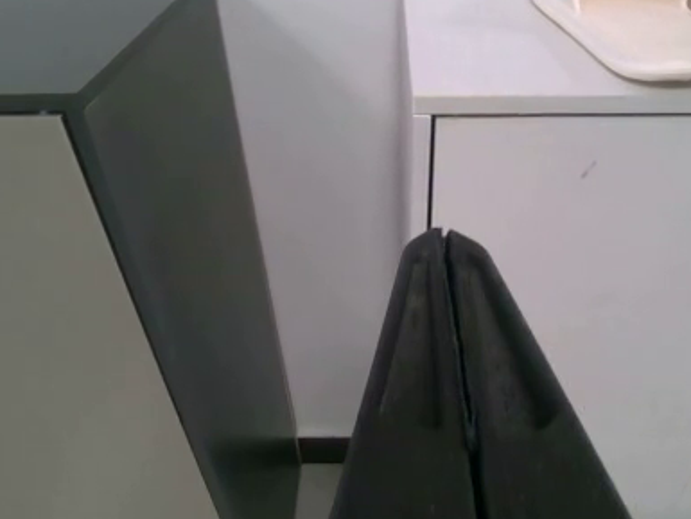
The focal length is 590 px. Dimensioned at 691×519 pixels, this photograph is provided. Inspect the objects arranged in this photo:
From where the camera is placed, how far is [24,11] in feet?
1.42

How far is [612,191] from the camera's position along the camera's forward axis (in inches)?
11.59

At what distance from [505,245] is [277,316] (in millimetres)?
473

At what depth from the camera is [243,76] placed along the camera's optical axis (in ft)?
1.87

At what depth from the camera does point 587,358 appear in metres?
0.37

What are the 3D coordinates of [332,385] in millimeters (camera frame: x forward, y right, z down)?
(829, -15, 179)

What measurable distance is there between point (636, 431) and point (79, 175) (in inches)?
16.24

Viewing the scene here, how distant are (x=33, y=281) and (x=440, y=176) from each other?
26.1 cm

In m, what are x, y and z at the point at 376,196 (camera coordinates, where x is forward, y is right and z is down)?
(0.633, 0.035, -0.067)

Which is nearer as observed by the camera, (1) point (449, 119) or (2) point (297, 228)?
(1) point (449, 119)

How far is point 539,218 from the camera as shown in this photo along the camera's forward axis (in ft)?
1.01

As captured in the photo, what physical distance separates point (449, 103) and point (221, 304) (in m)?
0.33

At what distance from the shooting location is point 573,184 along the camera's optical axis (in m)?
0.29

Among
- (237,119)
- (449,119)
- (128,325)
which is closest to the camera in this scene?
(449,119)

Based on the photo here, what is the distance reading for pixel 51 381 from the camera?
0.44 m

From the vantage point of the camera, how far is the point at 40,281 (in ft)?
1.25

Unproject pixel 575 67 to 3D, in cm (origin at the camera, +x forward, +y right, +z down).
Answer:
(30.9, 12.5, -10.4)

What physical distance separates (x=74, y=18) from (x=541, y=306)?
1.192 ft

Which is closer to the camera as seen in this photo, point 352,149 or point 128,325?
point 128,325

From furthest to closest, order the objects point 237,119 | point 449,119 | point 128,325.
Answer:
point 237,119
point 128,325
point 449,119

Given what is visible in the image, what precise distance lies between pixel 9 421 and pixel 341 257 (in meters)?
0.36

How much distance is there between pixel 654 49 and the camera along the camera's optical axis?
0.31 m

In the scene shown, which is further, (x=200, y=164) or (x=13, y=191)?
(x=200, y=164)
